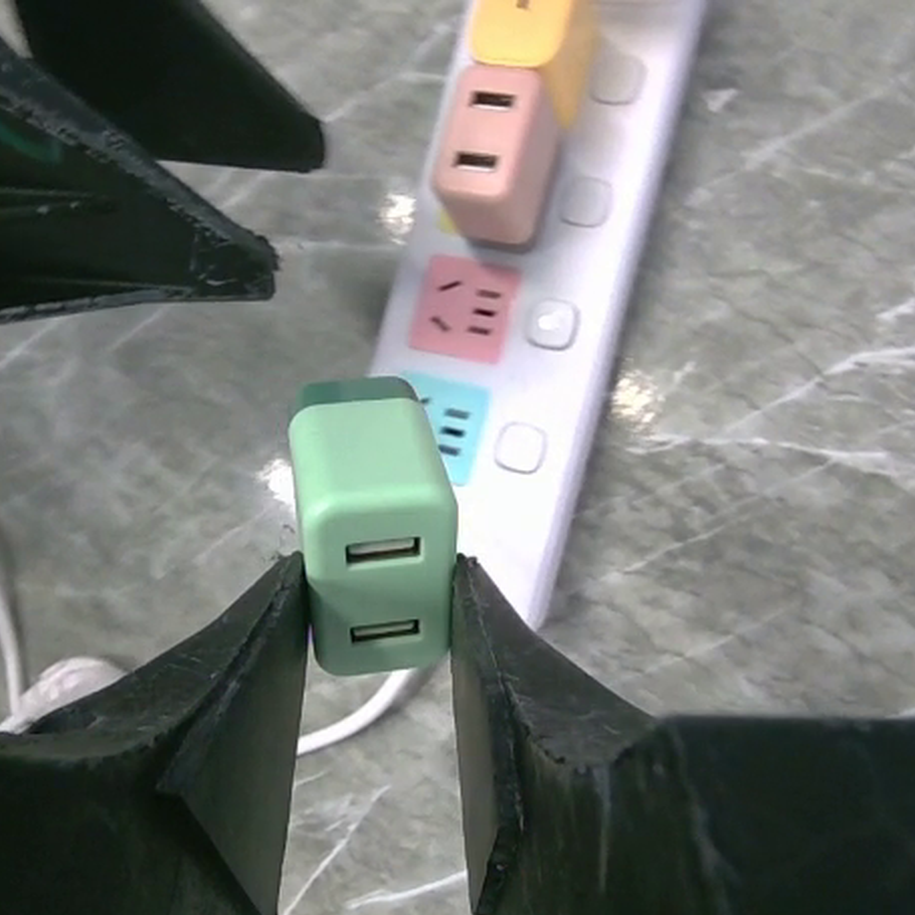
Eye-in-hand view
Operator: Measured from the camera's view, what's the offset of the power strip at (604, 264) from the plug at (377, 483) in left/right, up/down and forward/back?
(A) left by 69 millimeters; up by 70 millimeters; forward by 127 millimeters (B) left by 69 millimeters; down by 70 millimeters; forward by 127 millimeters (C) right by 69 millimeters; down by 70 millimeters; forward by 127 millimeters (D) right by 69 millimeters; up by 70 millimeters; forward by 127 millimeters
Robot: D
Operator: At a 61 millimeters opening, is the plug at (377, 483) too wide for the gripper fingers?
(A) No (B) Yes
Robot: A
